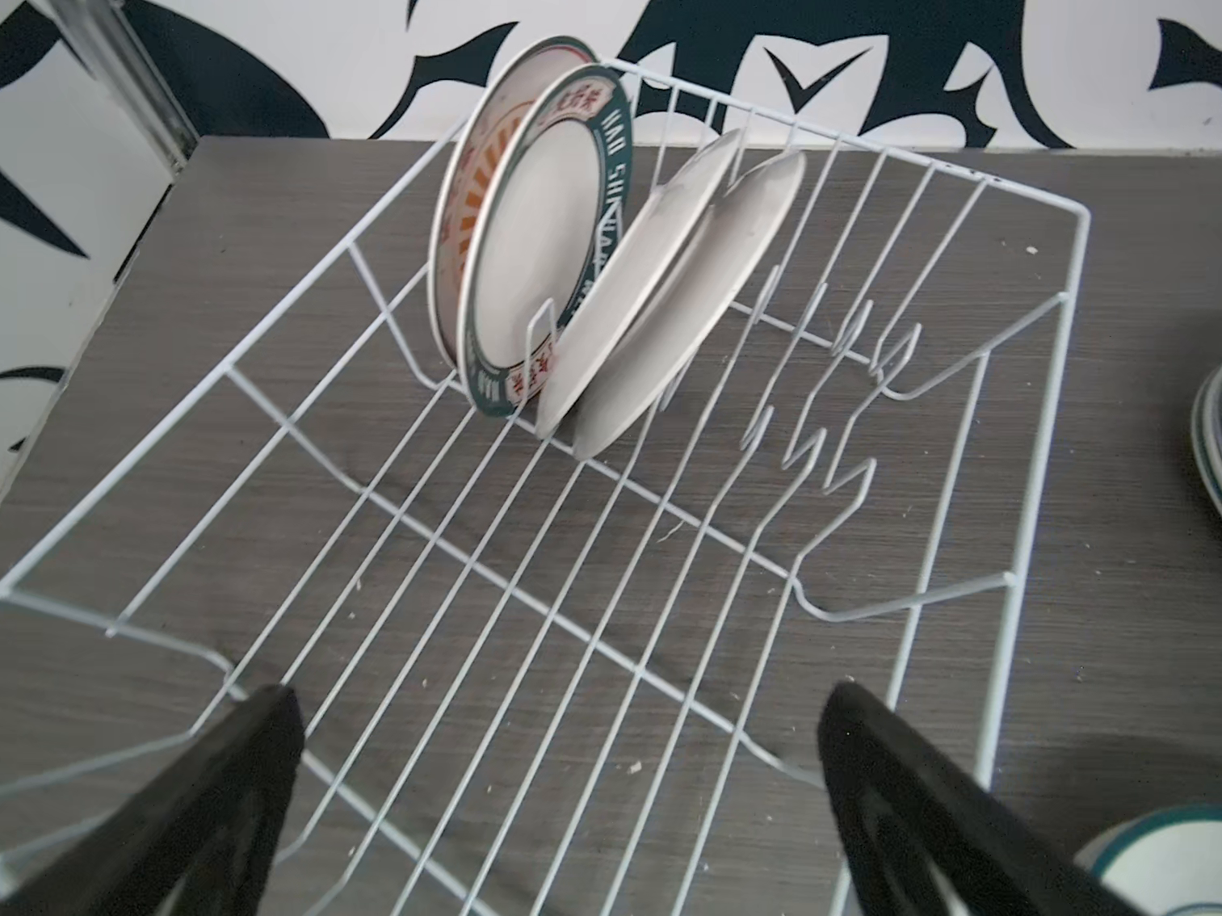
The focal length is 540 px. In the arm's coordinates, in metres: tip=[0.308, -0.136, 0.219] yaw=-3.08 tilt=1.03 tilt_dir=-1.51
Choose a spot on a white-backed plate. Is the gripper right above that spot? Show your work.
White-backed plate: pixel (736, 231)
Spot straight below the gripper: (550, 755)
Offset right in the image ≈ 0.075 m
Offset up in the image ≈ 0.166 m
Image right, in the arm's axes = (cos(yaw), sin(yaw)) = (cos(-3.08), sin(-3.08)) = (-0.998, -0.062)
Image up, in the arm's axes = (-sin(yaw), cos(yaw)) = (0.062, -0.998)
Move = offset right × image right + offset up × image up = 0.075 × (-0.998, -0.062) + 0.166 × (0.062, -0.998) = (-0.065, -0.170) m
Goal = tip + move = (0.308, -0.136) + (-0.065, -0.170) = (0.243, -0.306) m
Distance to move = √((-0.065)² + (-0.170)²) = 0.182 m
Lined up (within 0.02 m)? 0.182 ≥ 0.02, so no
